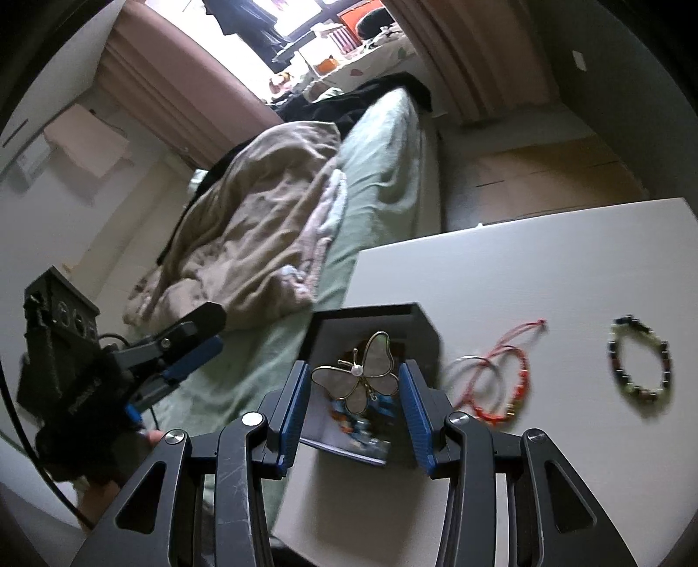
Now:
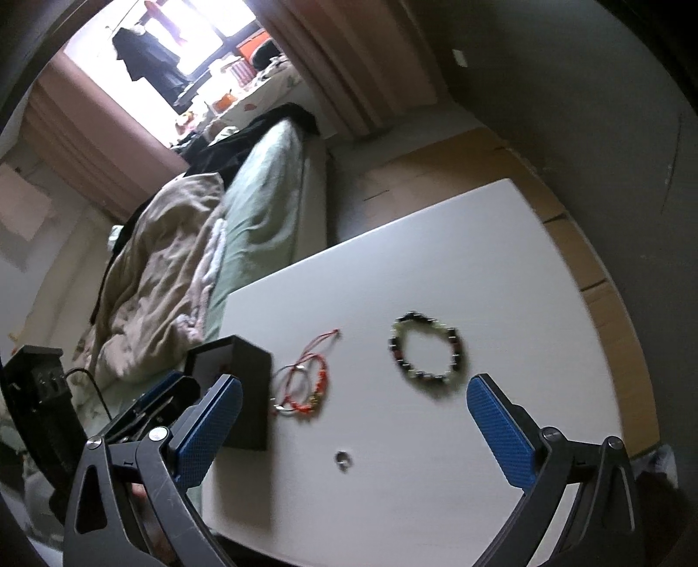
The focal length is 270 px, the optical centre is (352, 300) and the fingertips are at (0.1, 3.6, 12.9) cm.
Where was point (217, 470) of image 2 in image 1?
[317, 476]
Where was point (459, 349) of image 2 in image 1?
[668, 366]
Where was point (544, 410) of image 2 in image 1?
out of view
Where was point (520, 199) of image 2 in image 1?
[694, 221]
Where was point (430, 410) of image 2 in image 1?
[639, 430]
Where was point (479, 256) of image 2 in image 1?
[674, 270]
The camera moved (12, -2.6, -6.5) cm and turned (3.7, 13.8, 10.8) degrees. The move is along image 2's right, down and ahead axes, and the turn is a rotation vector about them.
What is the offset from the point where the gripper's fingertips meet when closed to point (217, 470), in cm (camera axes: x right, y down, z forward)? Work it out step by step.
In image 1: (317, 476)
Lens distortion: too large to triangulate
Depth by eye: about 24.9 cm
Right of the camera: about -16.6 cm
Down from the camera: about 20.8 cm
From the fingertips = (right, down, depth) - fingertips = (-16.6, 20.8, 24.9) - (0.1, 3.6, 12.9) = (-16.7, 17.2, 12.0) cm
Is that point where the fingertips would close? no
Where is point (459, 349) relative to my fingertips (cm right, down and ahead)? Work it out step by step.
In image 1: (668, 366)
Lens distortion: too large to triangulate
Depth by eye: about 19.2 cm
Right of the camera: about 8.1 cm
Down from the camera: about 3.8 cm
From the fingertips = (right, down, depth) - fingertips = (8.1, 3.8, 19.2) - (0.1, 3.6, 12.9) = (8.0, 0.2, 6.3) cm
Is that point where the fingertips would close? no
